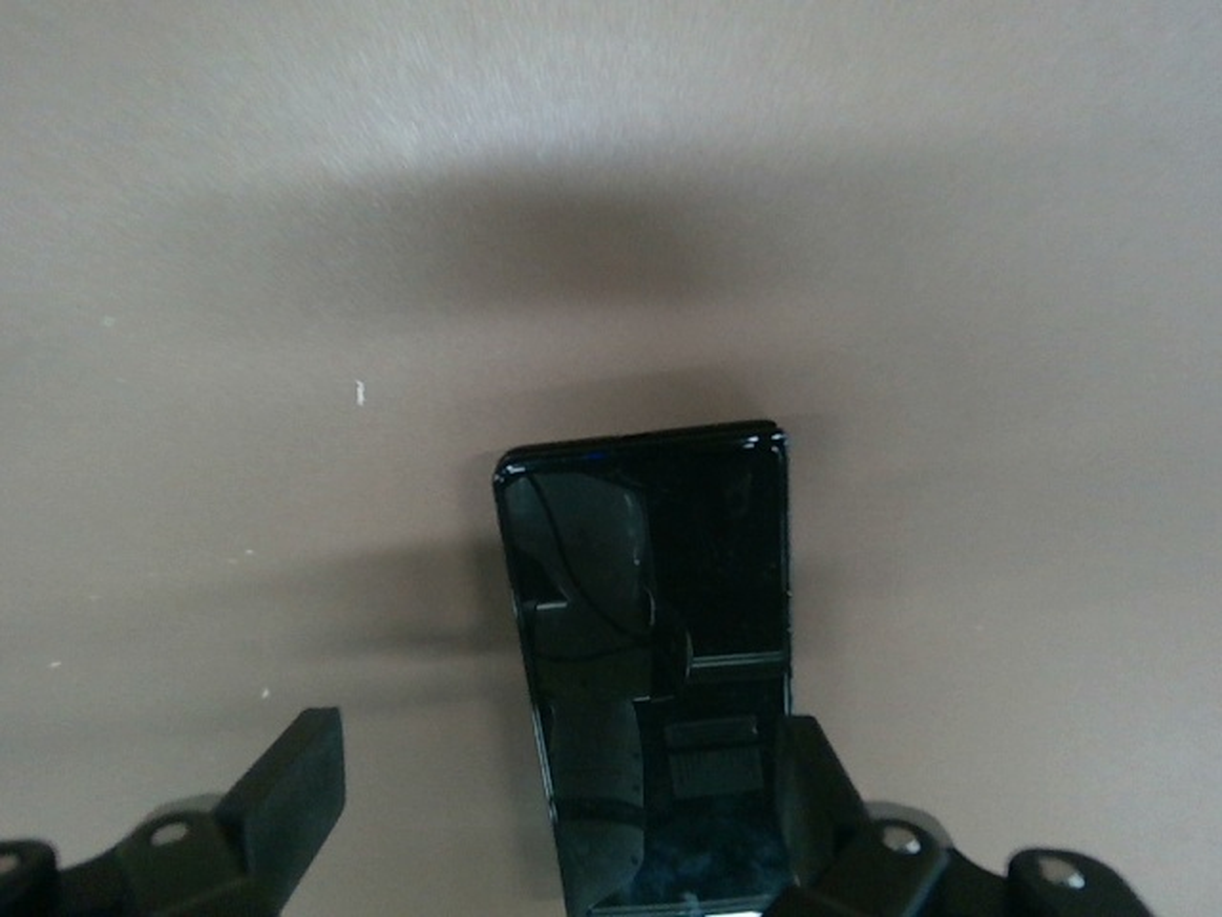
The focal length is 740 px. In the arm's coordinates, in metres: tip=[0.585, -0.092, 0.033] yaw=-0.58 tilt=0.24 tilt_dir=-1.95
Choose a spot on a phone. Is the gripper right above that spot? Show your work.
Phone: at (650, 631)
Going straight down, the gripper lands at: (567, 651)
Offset right in the image ≈ 0.021 m
Offset up in the image ≈ 0.006 m
Image right, in the arm's axes = (cos(yaw), sin(yaw)) = (cos(-0.58), sin(-0.58)) = (0.836, -0.548)
Image up, in the arm's axes = (-sin(yaw), cos(yaw)) = (0.548, 0.836)
Move = offset right × image right + offset up × image up = 0.021 × (0.836, -0.548) + 0.006 × (0.548, 0.836) = (0.021, -0.006) m
New position = tip + move = (0.585, -0.092) + (0.021, -0.006) = (0.606, -0.098) m
Distance to move = √(0.021² + (-0.006)²) = 0.022 m
Lined up (within 0.02 m)? 0.022 ≥ 0.02, so no
